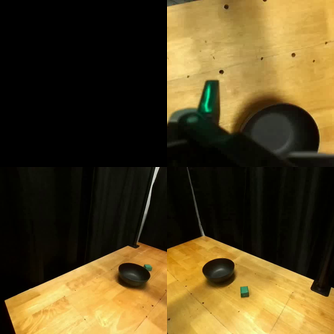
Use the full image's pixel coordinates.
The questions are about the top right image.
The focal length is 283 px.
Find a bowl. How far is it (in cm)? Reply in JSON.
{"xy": [275, 129], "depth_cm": 63.9}
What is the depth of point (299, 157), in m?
0.094
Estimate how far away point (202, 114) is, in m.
0.119
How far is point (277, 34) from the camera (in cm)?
61.0
